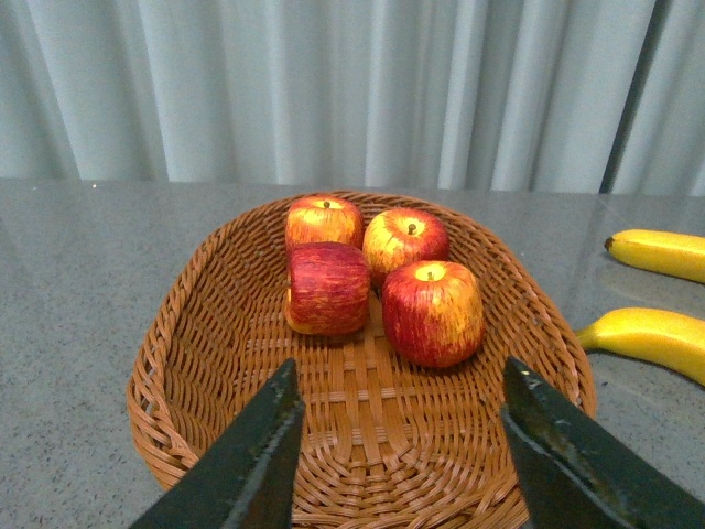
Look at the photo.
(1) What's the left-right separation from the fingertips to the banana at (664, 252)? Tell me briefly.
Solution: Something like 29.9cm to the right.
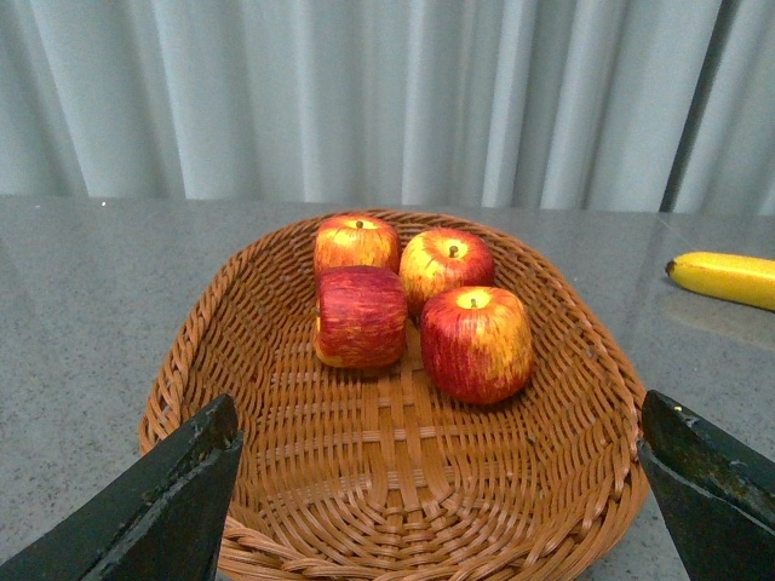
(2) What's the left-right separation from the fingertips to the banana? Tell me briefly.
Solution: Something like 29.8cm to the right.
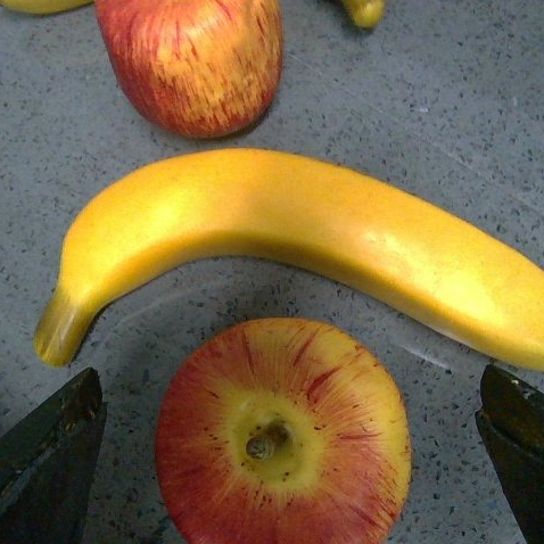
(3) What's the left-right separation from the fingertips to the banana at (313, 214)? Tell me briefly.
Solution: Something like 1.6cm to the right.
